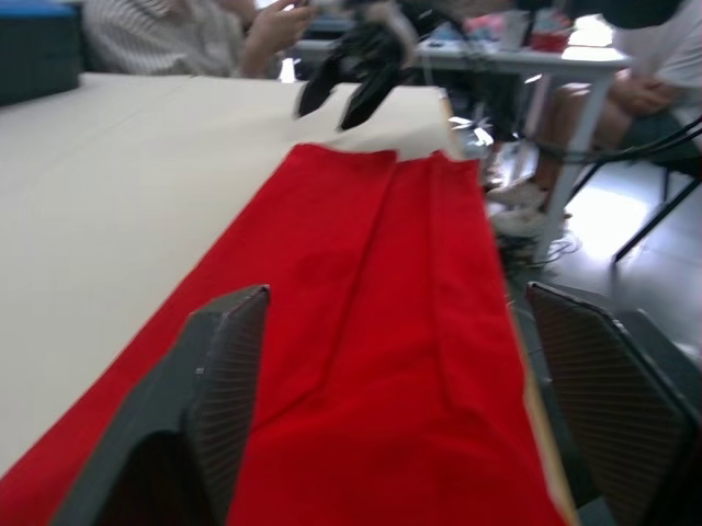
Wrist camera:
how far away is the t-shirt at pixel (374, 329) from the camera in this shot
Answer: 23.1 cm
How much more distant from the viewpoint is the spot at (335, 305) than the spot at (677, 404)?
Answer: 18.5 cm
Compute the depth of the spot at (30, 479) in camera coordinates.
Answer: 16.3 cm
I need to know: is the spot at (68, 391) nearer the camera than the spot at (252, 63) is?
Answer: yep
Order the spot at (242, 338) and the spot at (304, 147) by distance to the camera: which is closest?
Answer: the spot at (242, 338)
